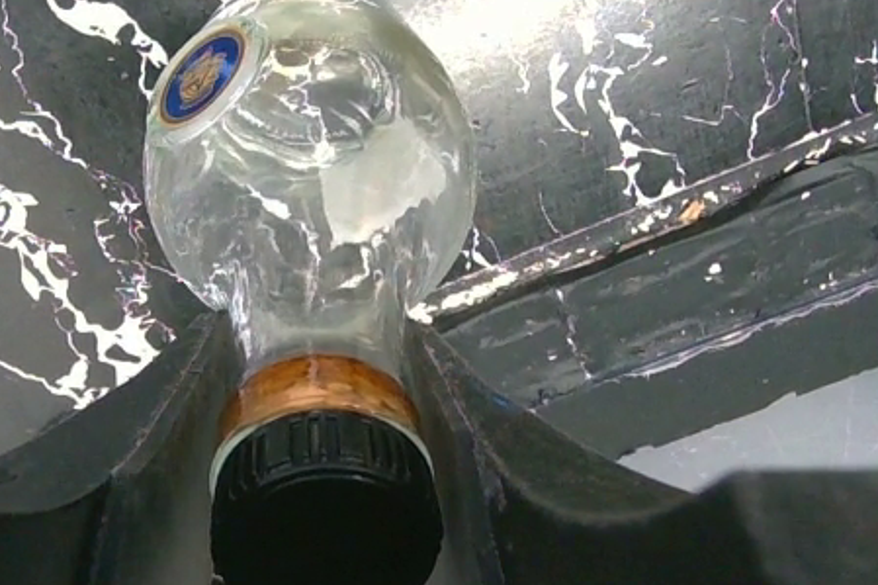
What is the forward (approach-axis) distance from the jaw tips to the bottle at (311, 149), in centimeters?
I'd say 3.1 centimeters.
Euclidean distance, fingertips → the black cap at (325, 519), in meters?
0.054 meters away.
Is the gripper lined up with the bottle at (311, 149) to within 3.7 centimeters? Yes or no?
yes
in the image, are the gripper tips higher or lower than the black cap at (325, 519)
In the image, the gripper tips appear higher than the black cap at (325, 519).
